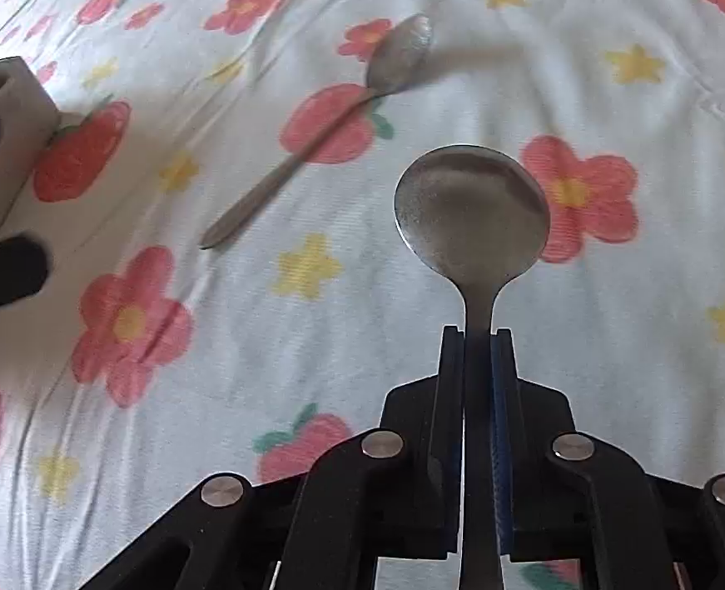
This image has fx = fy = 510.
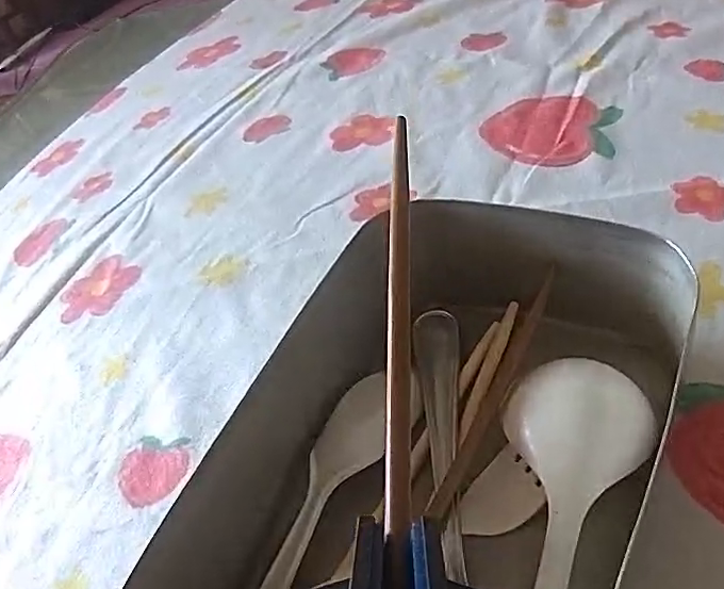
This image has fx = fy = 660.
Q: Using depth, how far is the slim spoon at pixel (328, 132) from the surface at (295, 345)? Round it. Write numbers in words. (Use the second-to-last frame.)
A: Ten centimetres
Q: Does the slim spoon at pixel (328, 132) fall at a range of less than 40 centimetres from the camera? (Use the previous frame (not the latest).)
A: Yes
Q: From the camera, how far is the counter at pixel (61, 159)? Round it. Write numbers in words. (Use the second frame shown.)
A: Fifty-three centimetres
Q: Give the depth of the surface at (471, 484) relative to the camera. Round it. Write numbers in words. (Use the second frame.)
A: Twenty-one centimetres
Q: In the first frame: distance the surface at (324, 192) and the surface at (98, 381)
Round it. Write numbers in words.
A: Twelve centimetres
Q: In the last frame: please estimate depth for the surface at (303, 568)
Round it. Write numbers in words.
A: Twenty centimetres
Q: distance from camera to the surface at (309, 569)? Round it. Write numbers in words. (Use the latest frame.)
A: Twenty centimetres
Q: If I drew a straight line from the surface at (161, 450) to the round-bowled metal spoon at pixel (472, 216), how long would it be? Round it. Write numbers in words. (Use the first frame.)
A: Fourteen centimetres
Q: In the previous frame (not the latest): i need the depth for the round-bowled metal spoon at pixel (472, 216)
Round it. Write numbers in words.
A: Fourteen centimetres
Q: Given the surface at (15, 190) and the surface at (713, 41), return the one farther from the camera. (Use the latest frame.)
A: The surface at (15, 190)
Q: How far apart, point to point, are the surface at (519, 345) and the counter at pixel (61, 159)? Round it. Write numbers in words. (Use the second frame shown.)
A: Forty-six centimetres
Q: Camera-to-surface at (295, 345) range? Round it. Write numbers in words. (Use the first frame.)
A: Eighteen centimetres
